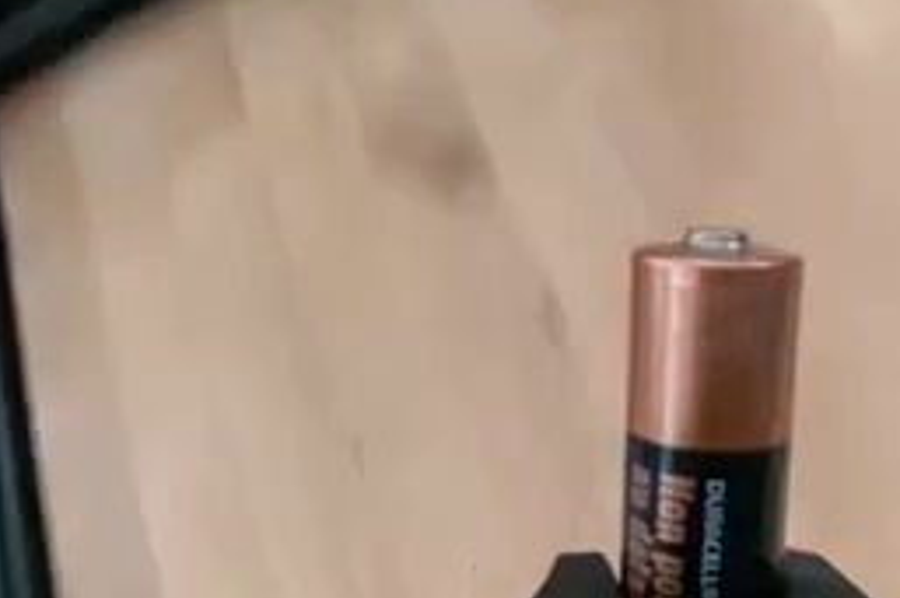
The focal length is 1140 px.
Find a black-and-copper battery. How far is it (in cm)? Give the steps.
Position in the image: (716, 281)
Endpoints: (626, 518), (784, 524)
Apparent size = sqrt((784 - 626)^2 + (524 - 518)^2) = 158 px
Real size: about 1.3 cm
Distance = focal length * real size / apparent size = 1140 * 1.3 / 158 = 9.4 cm
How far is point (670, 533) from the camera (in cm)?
9.2
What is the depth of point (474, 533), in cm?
40.7
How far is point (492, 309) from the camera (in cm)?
44.2
